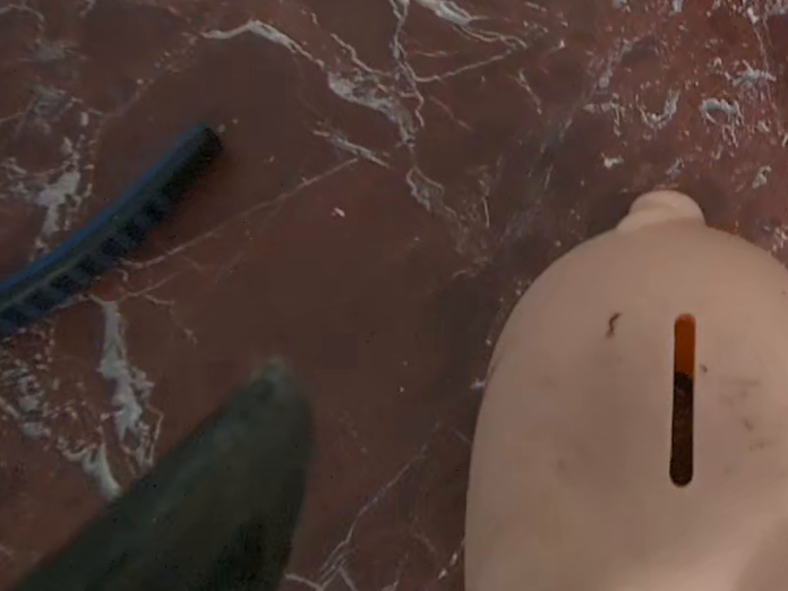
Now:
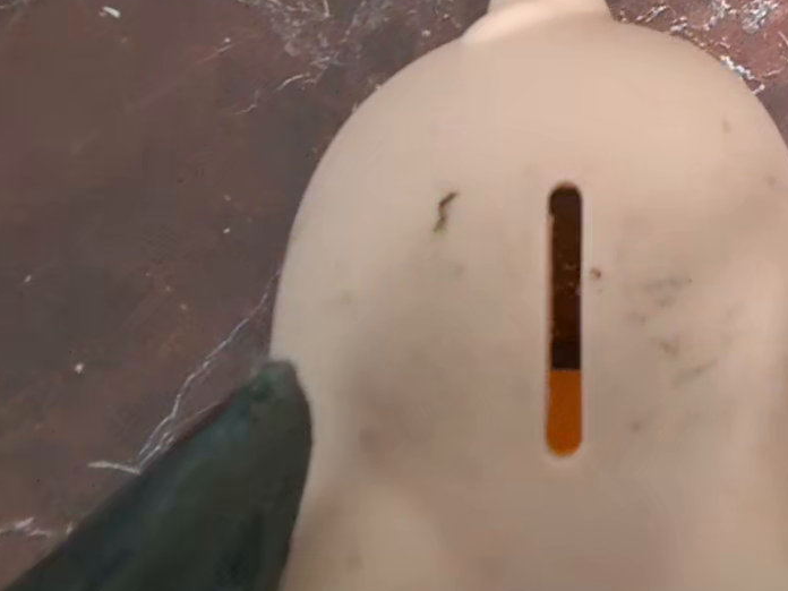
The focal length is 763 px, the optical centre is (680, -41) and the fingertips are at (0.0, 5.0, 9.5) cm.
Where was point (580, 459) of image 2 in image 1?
[691, 488]
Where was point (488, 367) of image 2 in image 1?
[636, 423]
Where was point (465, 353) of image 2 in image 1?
[623, 413]
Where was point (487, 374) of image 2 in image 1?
[635, 427]
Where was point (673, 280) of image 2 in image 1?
[750, 381]
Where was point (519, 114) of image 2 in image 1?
[657, 271]
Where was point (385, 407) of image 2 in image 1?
[574, 445]
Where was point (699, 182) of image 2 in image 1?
[768, 325]
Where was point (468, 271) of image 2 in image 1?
[626, 360]
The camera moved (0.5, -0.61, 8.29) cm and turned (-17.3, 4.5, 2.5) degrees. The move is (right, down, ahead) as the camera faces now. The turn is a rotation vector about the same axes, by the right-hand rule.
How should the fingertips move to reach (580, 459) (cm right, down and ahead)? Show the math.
Same point in image 1: (691, 488)
Lens distortion: small
With the camera's turn undone = (691, 488) rotated by (17.3, -4.5, -2.5) degrees = (649, 199)
Parallax in y = 199 − 459 = -260 px
Pixels from centre = 199 − (-41) = 240 px
Depth = (focal length × move down − pixels from centre × move ahead) / parallax = (763 × (-0.61) − 240 × 8.29) / (-260) = (-465.43 − 1989.6) / (-260) = -2455.03 / (-260) = 9.4 cm
Right of the camera ≈ -1.3 cm
Down from the camera ≈ 5.8 cm
From the fingertips = (right, down, depth) − fingertips = (-1.3, 5.8, 9.4) − (0.0, 5.0, 9.5) = (-1.3, 0.8, -0.1) cm
Would the fingertips close on that exact spot? yes
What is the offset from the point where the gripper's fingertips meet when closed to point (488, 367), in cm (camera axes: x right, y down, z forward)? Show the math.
Same point in image 1: (636, 423)
Lens distortion: small, but non-square pixels can throw off triangulation
Depth by eye ≈ 10.3 cm
Right of the camera ≈ -2.6 cm
Down from the camera ≈ 5.2 cm
From the fingertips = (right, down, depth) − fingertips = (-2.6, 5.2, 10.3) − (0.0, 5.0, 9.5) = (-2.6, 0.2, 0.8) cm
Would the fingertips close on that exact spot? maybe
